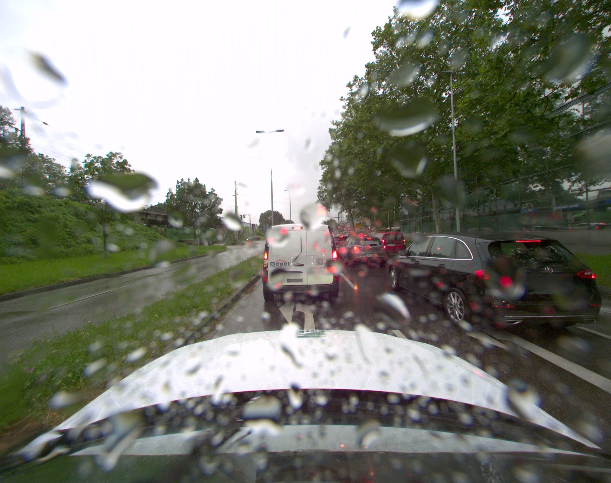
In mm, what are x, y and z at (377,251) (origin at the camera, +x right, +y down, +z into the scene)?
(3177, 420, 11495)

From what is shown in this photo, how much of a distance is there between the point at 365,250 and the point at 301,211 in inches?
259

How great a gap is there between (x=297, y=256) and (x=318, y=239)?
58 centimetres

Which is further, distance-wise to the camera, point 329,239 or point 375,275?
point 375,275

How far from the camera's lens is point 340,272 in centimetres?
565

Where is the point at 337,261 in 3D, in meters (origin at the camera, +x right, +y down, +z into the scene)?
(0.71, 0.43, 5.74)

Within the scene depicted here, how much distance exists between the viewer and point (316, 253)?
5.61 metres

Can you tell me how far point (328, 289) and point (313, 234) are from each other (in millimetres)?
1211

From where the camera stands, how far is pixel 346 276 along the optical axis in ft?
18.3

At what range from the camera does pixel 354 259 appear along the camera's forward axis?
11.3 metres

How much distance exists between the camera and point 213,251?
27918 millimetres

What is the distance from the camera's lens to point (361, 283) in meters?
11.4

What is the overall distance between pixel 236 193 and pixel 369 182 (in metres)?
38.9

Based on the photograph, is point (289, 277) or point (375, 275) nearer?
point (289, 277)

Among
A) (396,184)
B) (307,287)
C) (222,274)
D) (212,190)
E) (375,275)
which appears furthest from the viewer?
(212,190)

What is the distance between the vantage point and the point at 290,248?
561cm

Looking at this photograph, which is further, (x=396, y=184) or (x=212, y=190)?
(x=212, y=190)

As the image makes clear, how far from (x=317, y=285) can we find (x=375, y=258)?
6.46m

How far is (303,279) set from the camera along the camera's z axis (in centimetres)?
559

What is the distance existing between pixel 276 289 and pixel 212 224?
28.7m

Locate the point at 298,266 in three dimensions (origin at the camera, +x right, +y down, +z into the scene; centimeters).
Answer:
(-16, 54, 561)

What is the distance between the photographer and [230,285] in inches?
276

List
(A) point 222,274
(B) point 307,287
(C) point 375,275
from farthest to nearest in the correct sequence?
(C) point 375,275
(A) point 222,274
(B) point 307,287
